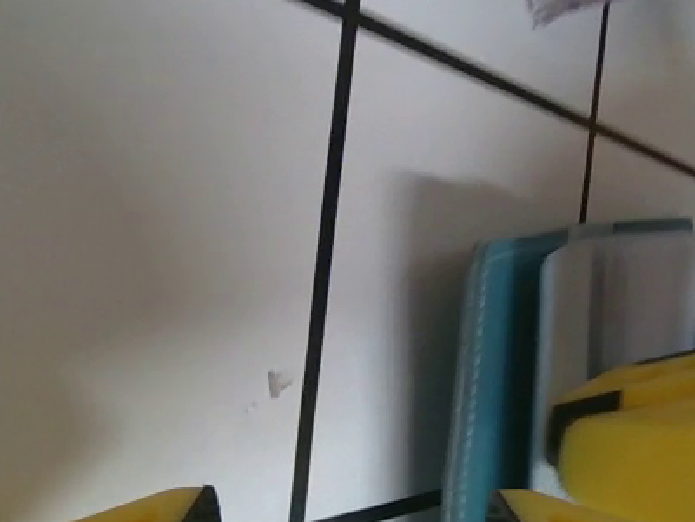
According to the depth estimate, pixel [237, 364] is 4.7 inches from the camera.
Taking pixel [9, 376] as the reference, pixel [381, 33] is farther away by 1.8 inches.
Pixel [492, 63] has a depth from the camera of 6.5 inches.
